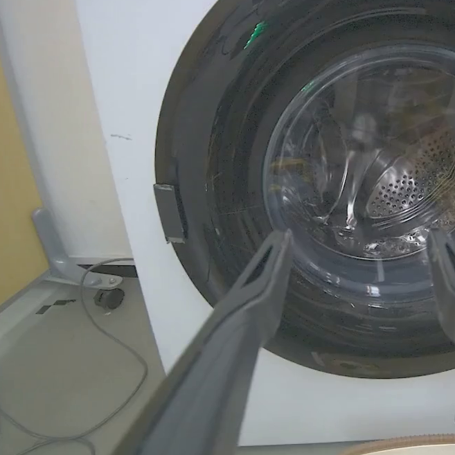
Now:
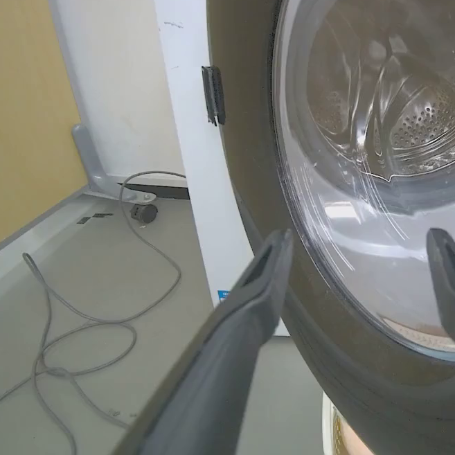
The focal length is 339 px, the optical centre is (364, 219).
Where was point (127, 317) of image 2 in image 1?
[85, 431]
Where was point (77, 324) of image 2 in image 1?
[27, 442]
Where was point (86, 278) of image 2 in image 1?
[41, 381]
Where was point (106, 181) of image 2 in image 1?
[69, 265]
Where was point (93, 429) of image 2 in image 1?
out of view
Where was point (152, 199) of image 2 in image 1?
[118, 282]
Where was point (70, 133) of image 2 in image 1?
[30, 218]
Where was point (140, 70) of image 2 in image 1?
[106, 151]
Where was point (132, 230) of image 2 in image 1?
[92, 321]
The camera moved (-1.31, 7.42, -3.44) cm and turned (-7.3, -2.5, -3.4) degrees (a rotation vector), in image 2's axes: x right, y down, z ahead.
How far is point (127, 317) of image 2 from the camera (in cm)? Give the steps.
In image 1: (85, 431)
Lens distortion: too large to triangulate
Depth by eye ≈ 68.7 cm
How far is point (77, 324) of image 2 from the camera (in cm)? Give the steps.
In image 1: (27, 442)
Lens distortion: too large to triangulate
Depth by eye ≈ 66.3 cm
